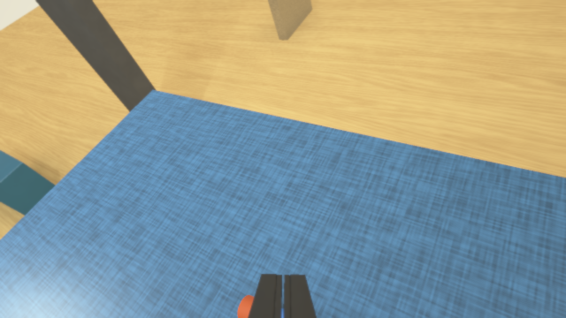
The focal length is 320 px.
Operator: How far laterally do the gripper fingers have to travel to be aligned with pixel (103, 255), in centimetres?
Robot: left: 16.0cm
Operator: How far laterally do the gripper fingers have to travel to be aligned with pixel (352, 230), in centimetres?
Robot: right: 5.1cm
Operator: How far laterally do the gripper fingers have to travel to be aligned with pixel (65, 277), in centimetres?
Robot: left: 19.1cm
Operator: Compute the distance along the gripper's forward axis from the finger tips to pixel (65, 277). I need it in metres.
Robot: about 0.151m
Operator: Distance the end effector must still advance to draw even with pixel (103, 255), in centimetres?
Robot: about 15.8cm
